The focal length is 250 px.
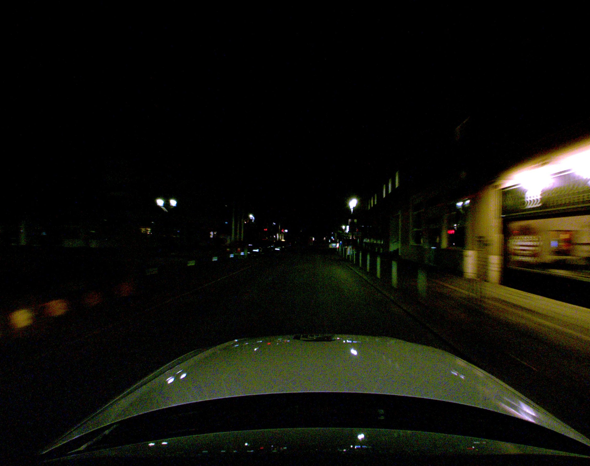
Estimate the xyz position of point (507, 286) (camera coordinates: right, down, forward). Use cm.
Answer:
(660, 164, 740)

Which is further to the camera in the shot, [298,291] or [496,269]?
[496,269]

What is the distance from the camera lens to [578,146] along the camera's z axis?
5.37 meters

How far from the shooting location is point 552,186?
5681 mm

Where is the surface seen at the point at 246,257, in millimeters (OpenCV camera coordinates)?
(-3599, 1908, 19925)

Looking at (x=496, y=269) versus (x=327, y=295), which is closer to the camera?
(x=327, y=295)

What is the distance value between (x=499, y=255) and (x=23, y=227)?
41.2m

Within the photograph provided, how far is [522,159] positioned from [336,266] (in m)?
9.41

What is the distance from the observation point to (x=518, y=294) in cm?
638

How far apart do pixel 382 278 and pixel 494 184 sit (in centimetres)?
490

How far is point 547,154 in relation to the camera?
6181 millimetres

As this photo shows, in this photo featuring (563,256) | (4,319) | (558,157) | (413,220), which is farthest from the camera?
(413,220)

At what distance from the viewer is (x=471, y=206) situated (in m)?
9.60

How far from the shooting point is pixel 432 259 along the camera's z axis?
45.8 feet

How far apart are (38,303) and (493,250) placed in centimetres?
1190

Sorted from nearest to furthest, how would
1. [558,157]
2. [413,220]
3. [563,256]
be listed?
[558,157], [563,256], [413,220]

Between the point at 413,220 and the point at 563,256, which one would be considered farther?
the point at 413,220

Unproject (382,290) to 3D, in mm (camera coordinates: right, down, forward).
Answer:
(2621, 1670, 7328)

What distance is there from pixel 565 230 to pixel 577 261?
9.73 ft

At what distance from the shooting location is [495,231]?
8.07 m

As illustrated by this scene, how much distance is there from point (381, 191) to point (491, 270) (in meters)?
21.0

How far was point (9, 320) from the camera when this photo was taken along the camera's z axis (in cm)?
469

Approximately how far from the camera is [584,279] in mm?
5102
